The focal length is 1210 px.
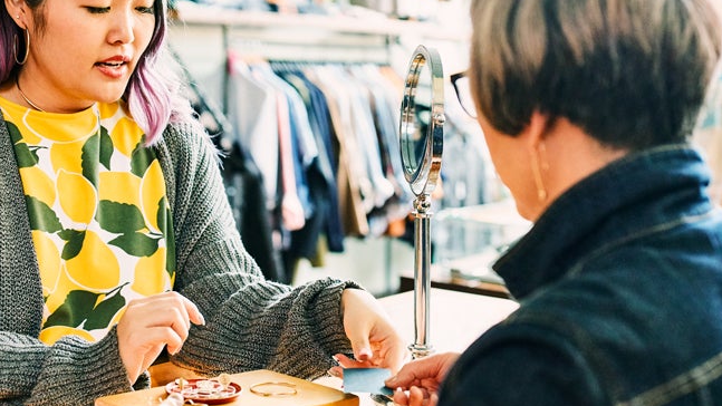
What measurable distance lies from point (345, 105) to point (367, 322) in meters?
3.82

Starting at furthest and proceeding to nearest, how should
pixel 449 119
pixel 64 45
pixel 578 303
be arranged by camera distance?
pixel 449 119 > pixel 64 45 > pixel 578 303

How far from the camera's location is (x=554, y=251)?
98cm

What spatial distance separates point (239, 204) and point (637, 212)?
12.5 ft

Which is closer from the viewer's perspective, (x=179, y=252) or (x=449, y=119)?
(x=179, y=252)

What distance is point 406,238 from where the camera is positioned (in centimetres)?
672

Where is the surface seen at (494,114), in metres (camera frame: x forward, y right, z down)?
(1.01, 0.11, -0.07)

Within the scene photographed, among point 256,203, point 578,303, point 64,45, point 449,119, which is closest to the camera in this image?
point 578,303

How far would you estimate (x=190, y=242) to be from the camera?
204 centimetres

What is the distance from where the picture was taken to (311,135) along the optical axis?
527 centimetres

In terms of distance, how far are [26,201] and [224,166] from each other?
286 centimetres

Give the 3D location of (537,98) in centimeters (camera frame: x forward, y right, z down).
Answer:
(97, 14, -8)

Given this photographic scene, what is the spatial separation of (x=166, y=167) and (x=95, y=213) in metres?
0.16

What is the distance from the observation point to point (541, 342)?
86 cm

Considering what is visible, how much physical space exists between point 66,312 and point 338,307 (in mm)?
442

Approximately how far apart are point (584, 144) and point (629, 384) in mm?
218

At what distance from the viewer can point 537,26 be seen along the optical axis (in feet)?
3.13

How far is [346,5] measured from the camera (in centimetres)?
628

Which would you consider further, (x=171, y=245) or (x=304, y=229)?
(x=304, y=229)

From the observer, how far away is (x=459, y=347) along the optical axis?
2044 mm

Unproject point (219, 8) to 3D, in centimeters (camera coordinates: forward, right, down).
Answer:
(502, -60, -82)

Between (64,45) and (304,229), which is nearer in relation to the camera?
(64,45)

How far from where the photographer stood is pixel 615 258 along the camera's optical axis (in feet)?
3.09
